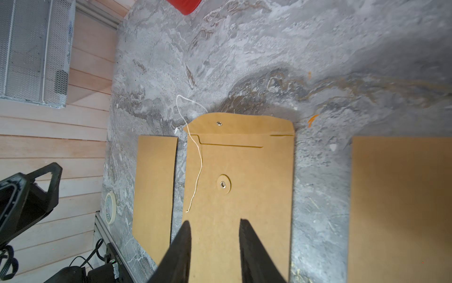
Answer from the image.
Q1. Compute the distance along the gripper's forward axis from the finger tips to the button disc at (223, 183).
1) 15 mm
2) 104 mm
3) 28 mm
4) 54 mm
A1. 2) 104 mm

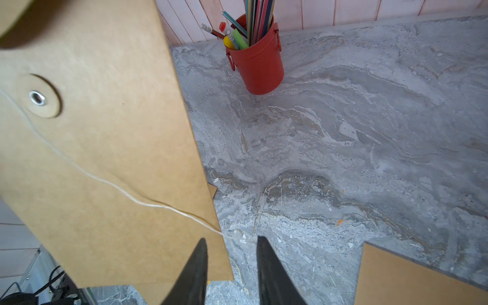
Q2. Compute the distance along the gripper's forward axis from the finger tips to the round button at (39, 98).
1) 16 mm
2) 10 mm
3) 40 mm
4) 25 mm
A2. 3) 40 mm

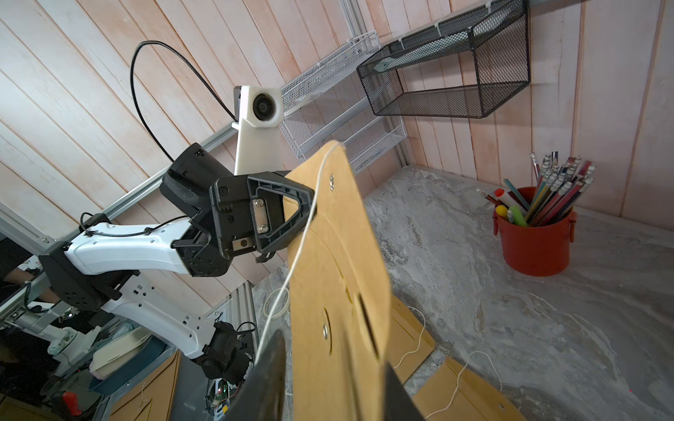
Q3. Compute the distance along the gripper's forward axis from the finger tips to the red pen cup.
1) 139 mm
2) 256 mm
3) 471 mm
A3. 2) 256 mm

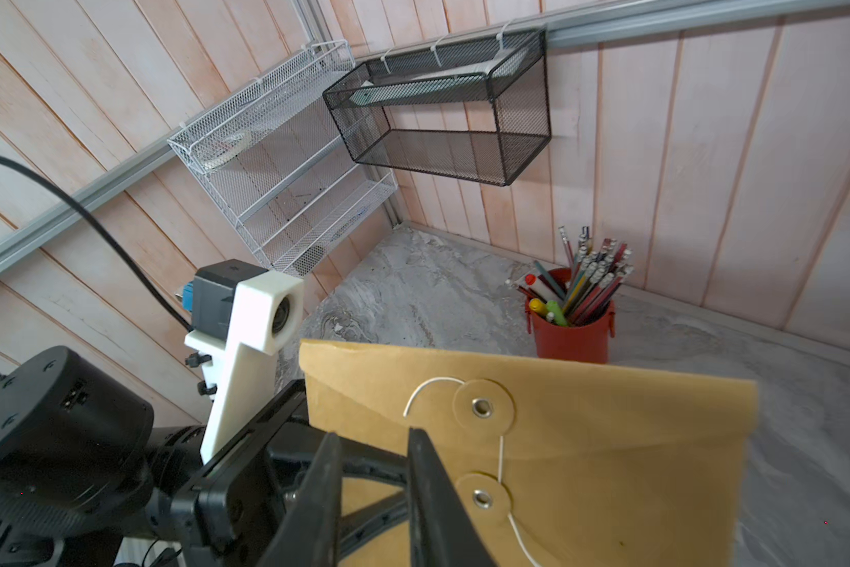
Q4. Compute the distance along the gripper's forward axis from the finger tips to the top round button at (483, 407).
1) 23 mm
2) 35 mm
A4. 2) 35 mm

